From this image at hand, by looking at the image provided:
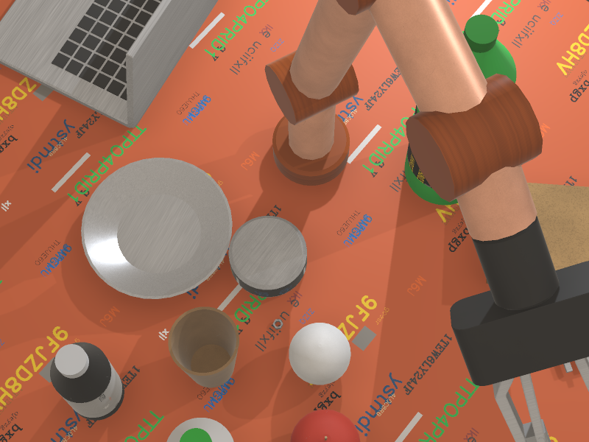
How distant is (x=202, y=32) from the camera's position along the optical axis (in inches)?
54.18

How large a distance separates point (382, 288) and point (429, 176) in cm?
44.5

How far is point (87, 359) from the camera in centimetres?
109.0

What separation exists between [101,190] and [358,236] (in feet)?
0.96

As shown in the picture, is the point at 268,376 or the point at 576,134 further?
the point at 576,134

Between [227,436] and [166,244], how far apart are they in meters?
0.27

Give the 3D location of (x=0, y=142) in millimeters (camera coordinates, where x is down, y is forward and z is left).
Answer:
(-91, 1327, 340)

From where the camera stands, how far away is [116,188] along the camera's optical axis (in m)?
1.29

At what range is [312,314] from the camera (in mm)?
1249

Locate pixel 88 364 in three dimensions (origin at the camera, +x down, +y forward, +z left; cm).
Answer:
(13.7, 109.4, 19.6)

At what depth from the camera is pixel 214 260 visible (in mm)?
1250

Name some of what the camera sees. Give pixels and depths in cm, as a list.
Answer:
- ball (319,353): 116.7 cm
- cup (205,345): 123.3 cm

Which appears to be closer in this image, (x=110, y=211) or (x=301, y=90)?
(x=301, y=90)

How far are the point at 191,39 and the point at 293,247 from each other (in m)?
0.30

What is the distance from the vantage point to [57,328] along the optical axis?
1.25 meters

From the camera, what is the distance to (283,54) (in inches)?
53.72

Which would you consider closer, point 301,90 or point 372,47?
point 301,90

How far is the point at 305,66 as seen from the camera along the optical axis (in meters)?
1.04
